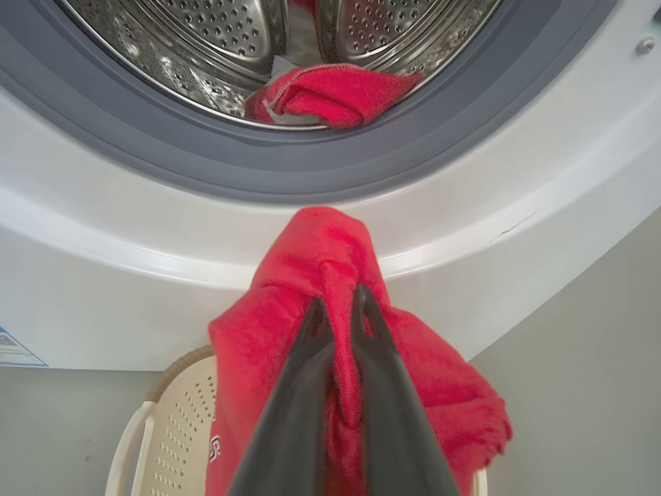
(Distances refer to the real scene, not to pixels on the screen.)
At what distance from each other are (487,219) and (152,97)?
10.34 inches

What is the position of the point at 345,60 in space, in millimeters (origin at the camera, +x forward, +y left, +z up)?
(514, -24, 282)

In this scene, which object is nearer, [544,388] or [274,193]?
[274,193]

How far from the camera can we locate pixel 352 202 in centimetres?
25.1

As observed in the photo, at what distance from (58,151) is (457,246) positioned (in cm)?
28.3

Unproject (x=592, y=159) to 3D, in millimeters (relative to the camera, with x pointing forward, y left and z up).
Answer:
(222, -180, 61)

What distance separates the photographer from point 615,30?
6.70 inches

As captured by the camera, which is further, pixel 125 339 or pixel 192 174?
pixel 125 339

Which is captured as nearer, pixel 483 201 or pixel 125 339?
pixel 483 201

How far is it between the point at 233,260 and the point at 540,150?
0.804ft

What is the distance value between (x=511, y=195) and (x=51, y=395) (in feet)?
1.80

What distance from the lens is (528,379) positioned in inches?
21.40

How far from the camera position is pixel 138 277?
0.27 m

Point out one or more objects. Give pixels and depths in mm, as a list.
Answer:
- drum [211,34]: 480 mm

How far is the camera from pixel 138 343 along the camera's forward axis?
35.2 cm

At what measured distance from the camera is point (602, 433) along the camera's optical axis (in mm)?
501

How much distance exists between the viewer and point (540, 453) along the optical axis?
18.20 inches

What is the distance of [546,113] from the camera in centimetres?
20.5
